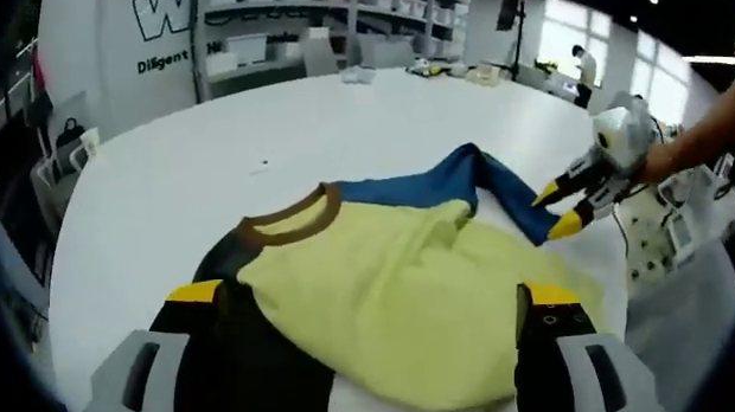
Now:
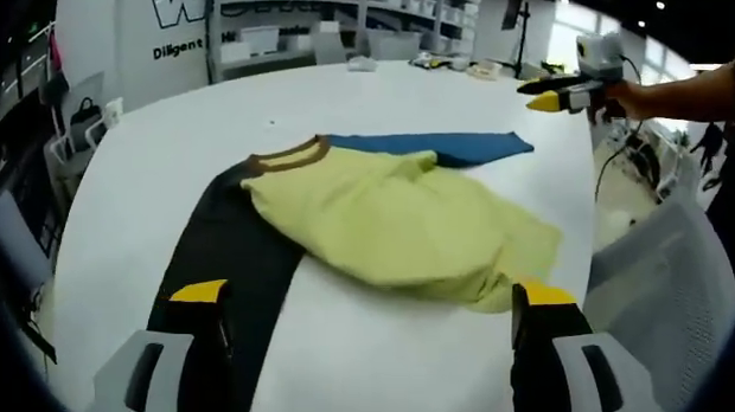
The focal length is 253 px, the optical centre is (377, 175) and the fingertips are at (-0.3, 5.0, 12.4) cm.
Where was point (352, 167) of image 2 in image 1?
[373, 231]
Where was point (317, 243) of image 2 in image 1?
[352, 365]
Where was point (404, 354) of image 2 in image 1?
out of view
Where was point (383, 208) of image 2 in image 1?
[425, 297]
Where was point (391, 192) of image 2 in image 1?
[430, 270]
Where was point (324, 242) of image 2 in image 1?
[361, 363]
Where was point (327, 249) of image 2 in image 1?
[367, 374]
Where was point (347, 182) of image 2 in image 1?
[373, 264]
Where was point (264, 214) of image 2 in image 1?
[278, 324]
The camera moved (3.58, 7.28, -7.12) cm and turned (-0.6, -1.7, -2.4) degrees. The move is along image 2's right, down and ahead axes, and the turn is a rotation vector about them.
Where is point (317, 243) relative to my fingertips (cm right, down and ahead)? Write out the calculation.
Same point in image 1: (352, 365)
Lens distortion: too large to triangulate
Estimated depth ~ 20.5 cm
Right of the camera ~ -5.1 cm
Down from the camera ~ 5.8 cm
From the fingertips = (right, down, depth) - fingertips = (-5.1, 5.8, 20.5) - (-0.3, 5.0, 12.4) = (-4.8, 0.8, 8.1) cm
Between the fingers? no
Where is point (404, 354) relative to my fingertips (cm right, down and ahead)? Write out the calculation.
Same point in image 1: out of view, so can't triangulate
Estimated depth ~ 15.2 cm
Right of the camera ~ 2.1 cm
Down from the camera ~ 13.4 cm
From the fingertips = (right, down, depth) - fingertips = (2.1, 13.4, 15.2) - (-0.3, 5.0, 12.4) = (2.4, 8.4, 2.8) cm
Between the fingers? no
